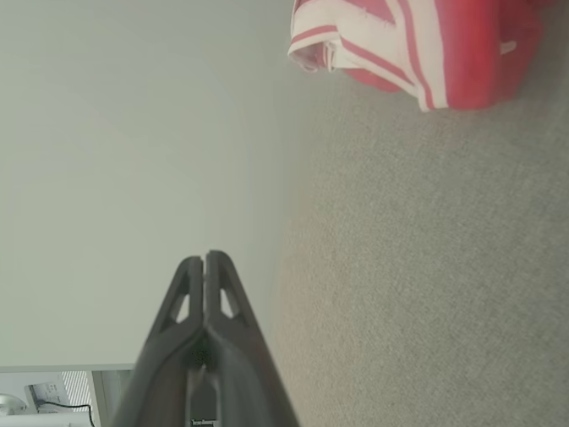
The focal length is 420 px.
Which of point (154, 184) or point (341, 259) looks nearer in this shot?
point (341, 259)

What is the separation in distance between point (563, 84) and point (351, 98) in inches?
6.38

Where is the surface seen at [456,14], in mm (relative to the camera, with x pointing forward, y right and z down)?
(153, 58, -68)

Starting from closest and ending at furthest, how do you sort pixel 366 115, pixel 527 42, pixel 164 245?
pixel 527 42 → pixel 366 115 → pixel 164 245

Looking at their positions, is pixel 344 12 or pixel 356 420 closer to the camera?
pixel 344 12

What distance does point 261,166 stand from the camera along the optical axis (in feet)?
2.56

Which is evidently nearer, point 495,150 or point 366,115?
point 495,150

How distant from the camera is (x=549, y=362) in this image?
0.17 meters

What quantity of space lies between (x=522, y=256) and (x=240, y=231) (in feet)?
2.25

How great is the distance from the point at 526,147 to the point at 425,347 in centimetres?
11.3

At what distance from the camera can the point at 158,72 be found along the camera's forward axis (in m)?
0.62

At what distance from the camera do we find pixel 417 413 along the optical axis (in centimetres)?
24.5

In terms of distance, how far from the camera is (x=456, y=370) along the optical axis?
0.706 feet

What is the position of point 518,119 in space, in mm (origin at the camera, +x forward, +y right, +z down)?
(177, 88, -36)

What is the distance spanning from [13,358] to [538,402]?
1.02 metres

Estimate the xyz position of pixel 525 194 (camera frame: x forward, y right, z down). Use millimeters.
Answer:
(177, 90, -8)

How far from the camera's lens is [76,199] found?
70.1cm

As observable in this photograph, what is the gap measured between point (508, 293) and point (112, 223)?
0.69 meters

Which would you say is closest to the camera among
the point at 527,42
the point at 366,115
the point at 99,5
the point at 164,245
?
the point at 527,42

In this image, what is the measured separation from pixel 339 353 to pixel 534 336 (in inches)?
7.27

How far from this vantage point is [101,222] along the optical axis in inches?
28.96

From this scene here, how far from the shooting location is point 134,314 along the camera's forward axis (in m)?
0.86

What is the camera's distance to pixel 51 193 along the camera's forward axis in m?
0.68
